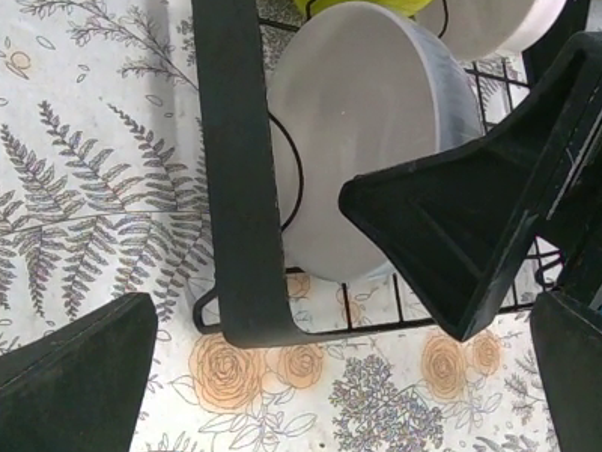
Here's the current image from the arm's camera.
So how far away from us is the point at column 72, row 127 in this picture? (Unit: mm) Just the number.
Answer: 284
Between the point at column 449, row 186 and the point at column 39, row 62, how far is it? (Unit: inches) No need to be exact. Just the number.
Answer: 7
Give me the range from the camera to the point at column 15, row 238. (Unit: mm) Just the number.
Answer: 262
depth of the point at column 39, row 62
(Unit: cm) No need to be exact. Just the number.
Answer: 28
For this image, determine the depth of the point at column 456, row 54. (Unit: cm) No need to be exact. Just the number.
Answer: 40
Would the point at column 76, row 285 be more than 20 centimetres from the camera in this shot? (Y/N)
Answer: Y
